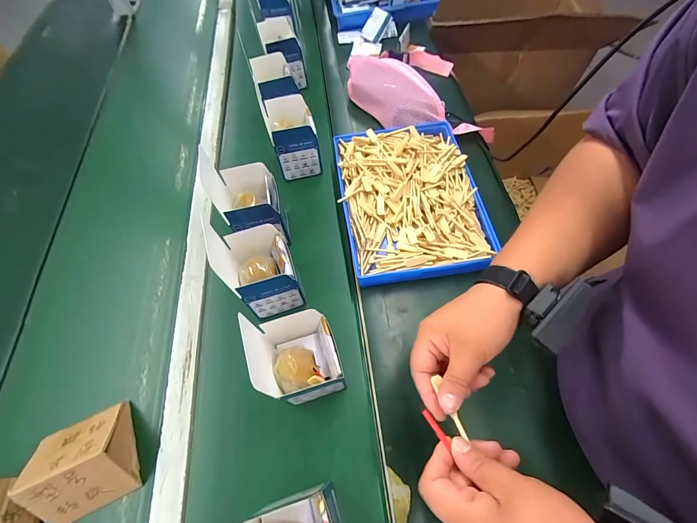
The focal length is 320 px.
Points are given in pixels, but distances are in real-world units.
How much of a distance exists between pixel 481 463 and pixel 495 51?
117.8cm

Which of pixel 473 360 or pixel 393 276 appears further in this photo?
pixel 393 276

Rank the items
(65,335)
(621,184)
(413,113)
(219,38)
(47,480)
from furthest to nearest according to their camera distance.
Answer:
(65,335), (219,38), (413,113), (47,480), (621,184)

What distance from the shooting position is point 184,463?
0.428 meters

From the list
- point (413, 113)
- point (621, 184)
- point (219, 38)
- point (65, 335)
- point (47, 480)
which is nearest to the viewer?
point (621, 184)

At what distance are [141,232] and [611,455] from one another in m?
1.432

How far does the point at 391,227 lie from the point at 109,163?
3.430 feet

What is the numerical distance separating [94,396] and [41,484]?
1092 mm

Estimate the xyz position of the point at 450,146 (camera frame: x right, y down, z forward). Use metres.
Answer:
(0.188, -0.212, 0.600)

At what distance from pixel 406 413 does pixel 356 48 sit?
0.872m

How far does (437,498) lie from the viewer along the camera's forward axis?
0.254 m

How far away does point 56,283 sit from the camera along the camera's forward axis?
3.711 ft

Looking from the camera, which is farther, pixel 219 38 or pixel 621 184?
pixel 219 38

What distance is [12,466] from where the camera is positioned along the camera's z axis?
1.034 meters

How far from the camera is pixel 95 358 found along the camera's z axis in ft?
4.047

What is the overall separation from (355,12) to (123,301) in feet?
4.244

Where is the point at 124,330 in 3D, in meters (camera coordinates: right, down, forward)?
(-0.895, 0.275, 1.298)

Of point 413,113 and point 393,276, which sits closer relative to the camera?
point 393,276

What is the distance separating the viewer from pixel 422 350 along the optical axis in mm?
326

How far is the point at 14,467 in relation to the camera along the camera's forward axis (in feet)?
3.409

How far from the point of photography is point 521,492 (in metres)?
0.237

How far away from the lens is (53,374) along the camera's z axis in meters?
1.149

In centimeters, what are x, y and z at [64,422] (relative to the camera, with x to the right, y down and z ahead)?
(-101.0, 57.3, 115.4)
